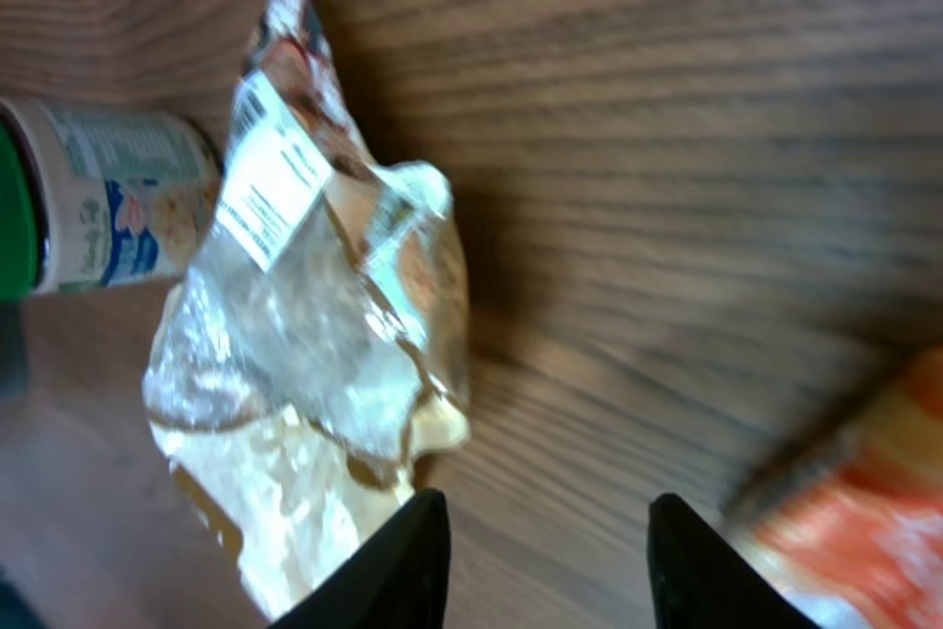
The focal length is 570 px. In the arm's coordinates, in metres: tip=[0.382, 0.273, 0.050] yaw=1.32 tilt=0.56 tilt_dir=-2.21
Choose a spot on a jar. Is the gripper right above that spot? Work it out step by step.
Jar: pixel (110, 180)
Spot straight below the gripper: (668, 407)
Gap right in the picture ≈ -0.189 m
Gap up in the picture ≈ 0.055 m
Picture right, in the arm's axes = (cos(yaw), sin(yaw)) = (cos(1.32), sin(1.32)) = (0.248, 0.969)
Picture up, in the arm's axes = (-sin(yaw), cos(yaw)) = (-0.969, 0.248)
Move = gap right × picture right + gap up × picture up = -0.189 × (0.248, 0.969) + 0.055 × (-0.969, 0.248) = (-0.100, -0.170) m
Target = tip + move = (0.382, 0.273) + (-0.100, -0.170) = (0.282, 0.103) m
Length of the move = √((-0.100)² + (-0.170)²) = 0.197 m
Lined up (within 0.02 m)? 0.197 ≥ 0.02, so no
